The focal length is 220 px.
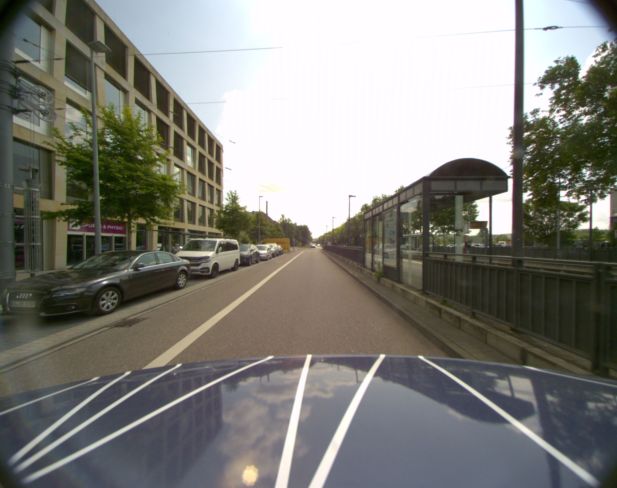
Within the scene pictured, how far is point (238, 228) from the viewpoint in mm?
25334

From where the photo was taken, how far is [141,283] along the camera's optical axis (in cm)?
597

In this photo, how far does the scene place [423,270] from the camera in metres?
4.62

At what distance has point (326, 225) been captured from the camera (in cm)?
4070

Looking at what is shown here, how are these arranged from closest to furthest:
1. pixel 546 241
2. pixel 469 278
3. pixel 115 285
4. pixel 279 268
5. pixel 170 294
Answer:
1. pixel 469 278
2. pixel 115 285
3. pixel 170 294
4. pixel 279 268
5. pixel 546 241

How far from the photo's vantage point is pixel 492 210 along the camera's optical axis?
4.64 m

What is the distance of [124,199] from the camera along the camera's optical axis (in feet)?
34.0

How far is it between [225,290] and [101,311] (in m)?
3.85

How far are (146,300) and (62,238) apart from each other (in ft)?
40.9

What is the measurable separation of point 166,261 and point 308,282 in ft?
17.3

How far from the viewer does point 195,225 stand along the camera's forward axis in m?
29.1

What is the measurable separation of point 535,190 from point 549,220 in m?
22.3

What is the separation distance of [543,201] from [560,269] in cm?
1555

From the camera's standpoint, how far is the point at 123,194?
10.3 metres

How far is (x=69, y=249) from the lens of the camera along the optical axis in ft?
46.2

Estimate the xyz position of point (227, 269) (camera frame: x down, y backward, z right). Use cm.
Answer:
(126, -1200, -453)

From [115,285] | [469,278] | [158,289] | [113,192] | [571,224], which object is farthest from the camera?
[571,224]

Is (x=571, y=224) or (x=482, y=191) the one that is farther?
(x=571, y=224)

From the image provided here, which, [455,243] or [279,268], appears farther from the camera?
[279,268]

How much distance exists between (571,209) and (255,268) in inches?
1915

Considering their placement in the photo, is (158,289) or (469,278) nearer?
(469,278)

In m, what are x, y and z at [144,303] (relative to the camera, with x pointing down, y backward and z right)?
(1.69, -6.41, -4.88)

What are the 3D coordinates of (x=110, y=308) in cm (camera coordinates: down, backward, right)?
(146, -508, -467)
